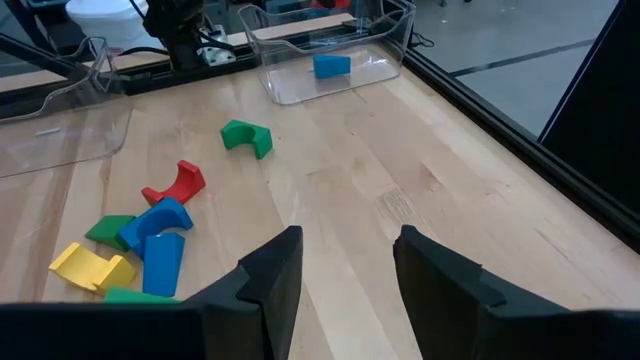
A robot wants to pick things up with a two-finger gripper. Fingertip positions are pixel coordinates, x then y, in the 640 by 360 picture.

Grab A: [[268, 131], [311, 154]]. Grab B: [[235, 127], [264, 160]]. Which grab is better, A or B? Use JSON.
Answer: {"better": "B", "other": "misses"}

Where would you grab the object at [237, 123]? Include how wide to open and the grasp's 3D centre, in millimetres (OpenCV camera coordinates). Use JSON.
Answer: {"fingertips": [[217, 141], [279, 145]], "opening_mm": 88, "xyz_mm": [-100, -51, 435]}

